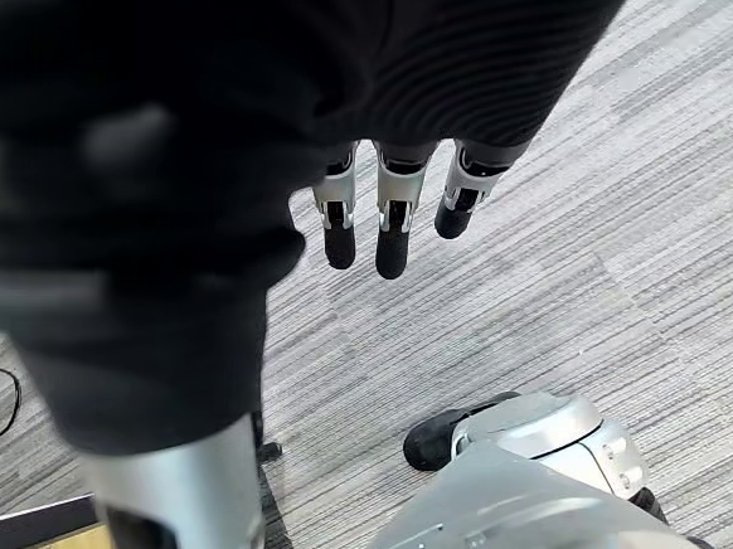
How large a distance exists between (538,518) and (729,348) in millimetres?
524

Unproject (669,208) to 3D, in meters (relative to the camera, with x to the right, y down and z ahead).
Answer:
(0.398, -0.087, 0.501)

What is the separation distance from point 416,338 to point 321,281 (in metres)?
0.181

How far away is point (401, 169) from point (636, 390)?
0.500 metres

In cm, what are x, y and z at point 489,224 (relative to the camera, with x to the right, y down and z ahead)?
(18.1, -7.4, 56.5)

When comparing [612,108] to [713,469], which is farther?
[612,108]

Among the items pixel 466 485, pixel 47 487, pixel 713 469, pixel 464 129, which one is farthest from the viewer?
pixel 47 487

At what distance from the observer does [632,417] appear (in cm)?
46.4

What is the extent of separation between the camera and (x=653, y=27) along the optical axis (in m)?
0.557

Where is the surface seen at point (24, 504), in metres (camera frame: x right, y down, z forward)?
(-0.645, 0.434, 0.691)

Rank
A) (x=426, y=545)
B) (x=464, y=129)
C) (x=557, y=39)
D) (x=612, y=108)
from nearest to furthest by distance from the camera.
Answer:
(x=557, y=39)
(x=464, y=129)
(x=426, y=545)
(x=612, y=108)

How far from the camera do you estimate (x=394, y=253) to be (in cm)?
18.6

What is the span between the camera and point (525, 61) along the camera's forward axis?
6.5 centimetres

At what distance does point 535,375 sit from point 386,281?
24.8 cm

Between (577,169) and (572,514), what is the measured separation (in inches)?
21.74

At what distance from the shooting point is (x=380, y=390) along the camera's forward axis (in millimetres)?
559

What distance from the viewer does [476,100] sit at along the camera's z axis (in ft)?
0.235

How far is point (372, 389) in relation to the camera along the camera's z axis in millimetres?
563

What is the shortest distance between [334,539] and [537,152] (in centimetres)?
63.4

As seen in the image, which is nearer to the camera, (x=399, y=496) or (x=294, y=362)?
(x=399, y=496)

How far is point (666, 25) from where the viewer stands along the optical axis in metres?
0.551

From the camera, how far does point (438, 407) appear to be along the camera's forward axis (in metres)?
0.532

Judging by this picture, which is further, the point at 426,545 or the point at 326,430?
the point at 326,430
